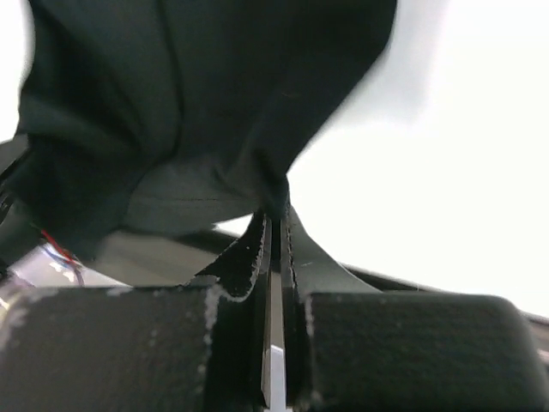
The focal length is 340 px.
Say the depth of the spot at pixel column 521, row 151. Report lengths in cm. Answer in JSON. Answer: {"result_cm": 15.7}
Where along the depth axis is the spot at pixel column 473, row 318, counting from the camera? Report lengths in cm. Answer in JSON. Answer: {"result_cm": 3.2}
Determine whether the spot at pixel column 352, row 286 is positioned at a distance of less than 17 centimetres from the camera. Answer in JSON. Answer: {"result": true}
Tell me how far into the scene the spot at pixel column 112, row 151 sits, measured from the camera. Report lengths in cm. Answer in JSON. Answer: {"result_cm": 26.4}
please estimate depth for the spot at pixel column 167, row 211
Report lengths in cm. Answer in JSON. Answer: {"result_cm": 29.8}
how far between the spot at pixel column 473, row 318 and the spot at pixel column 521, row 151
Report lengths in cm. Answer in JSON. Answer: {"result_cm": 16.4}
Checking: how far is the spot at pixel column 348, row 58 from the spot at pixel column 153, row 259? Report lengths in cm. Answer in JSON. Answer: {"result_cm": 26.2}
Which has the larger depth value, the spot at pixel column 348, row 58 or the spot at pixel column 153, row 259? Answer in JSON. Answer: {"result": "spot at pixel column 153, row 259"}
